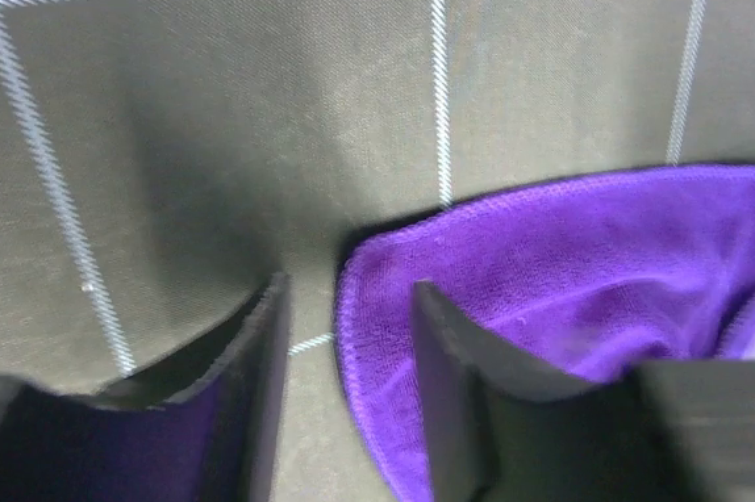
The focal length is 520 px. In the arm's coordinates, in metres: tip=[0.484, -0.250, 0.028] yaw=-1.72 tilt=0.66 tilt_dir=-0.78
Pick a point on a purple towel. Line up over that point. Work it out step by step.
Purple towel: pixel (604, 273)
Where the gripper would land: (335, 272)
Error right in the image ≈ 0.102 m
Error up in the image ≈ -0.014 m
Image right, in the arm's axes = (cos(yaw), sin(yaw)) = (cos(-1.72), sin(-1.72)) = (-0.149, -0.989)
Image up, in the arm's axes = (-sin(yaw), cos(yaw)) = (0.989, -0.149)
Move = error right · image right + error up · image up = 0.102 · (-0.149, -0.989) + (-0.014) · (0.989, -0.149) = (-0.029, -0.099) m
New position = tip + move = (0.484, -0.250) + (-0.029, -0.099) = (0.455, -0.349) m
Length of the move = √((-0.029)² + (-0.099)²) = 0.103 m
Already lined up (within 0.02 m)? 0.103 ≥ 0.02, so no
